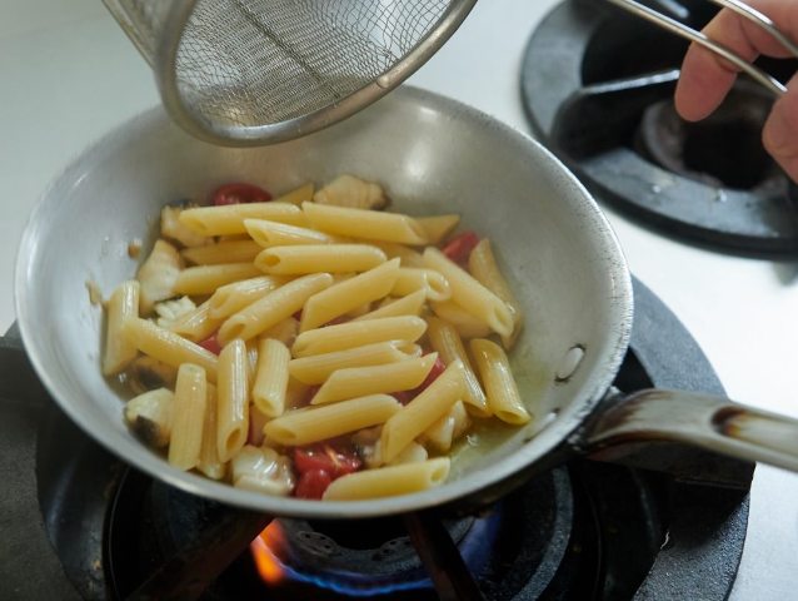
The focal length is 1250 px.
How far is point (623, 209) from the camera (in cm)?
58.3
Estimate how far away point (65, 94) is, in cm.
64.9
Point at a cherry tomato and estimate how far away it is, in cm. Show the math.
Position in the image: (327, 460)
Edge pixels: (294, 456), (362, 462)
Size in pixels = sqrt((362 - 294)^2 + (462 - 456)^2) = 68 px
True size: about 2.6 cm
Distance = focal length * true size / size in pixels = 1250 * 2.6 / 68 = 47.8 cm
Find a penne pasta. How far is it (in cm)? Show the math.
Position in the image: (330, 420)
Edge pixels: (267, 435), (400, 405)
Size in pixels = sqrt((400 - 267)^2 + (435 - 405)^2) = 136 px
True size: about 5.2 cm
Distance = focal length * true size / size in pixels = 1250 * 5.2 / 136 = 47.8 cm
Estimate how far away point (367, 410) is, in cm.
47.8
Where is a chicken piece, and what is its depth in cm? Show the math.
Position in the image: (352, 194)
Edge pixels: (317, 192), (387, 197)
Size in pixels = sqrt((387 - 317)^2 + (197 - 192)^2) = 70 px
True size: about 3.2 cm
Distance = focal length * true size / size in pixels = 1250 * 3.2 / 70 = 57.1 cm
